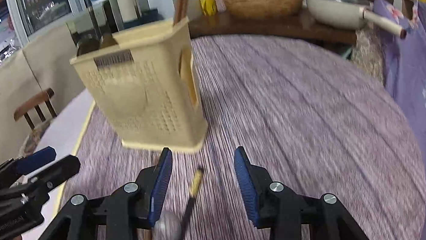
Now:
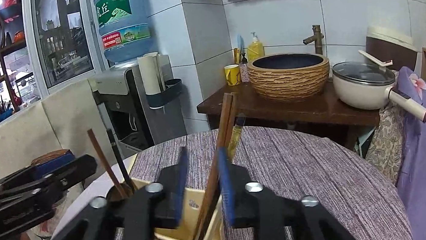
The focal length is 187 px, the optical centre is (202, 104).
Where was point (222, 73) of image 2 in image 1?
[198, 3]
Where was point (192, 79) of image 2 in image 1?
[168, 8]
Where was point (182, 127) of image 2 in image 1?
hidden
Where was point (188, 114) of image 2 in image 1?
hidden
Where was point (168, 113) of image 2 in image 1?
hidden
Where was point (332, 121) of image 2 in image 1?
[308, 36]
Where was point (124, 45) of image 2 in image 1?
out of view
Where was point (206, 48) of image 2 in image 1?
out of view
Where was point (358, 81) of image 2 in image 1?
out of view
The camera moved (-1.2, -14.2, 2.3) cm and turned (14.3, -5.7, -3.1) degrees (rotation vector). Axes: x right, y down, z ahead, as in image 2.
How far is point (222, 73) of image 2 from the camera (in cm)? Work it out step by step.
Match in image 1: (198, 3)
Lens distortion: too large to triangulate
Estimated depth ≈ 105.7 cm
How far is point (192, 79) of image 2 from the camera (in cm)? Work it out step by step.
Match in image 1: (168, 8)
Lens distortion: too large to triangulate
Estimated depth ≈ 90.5 cm
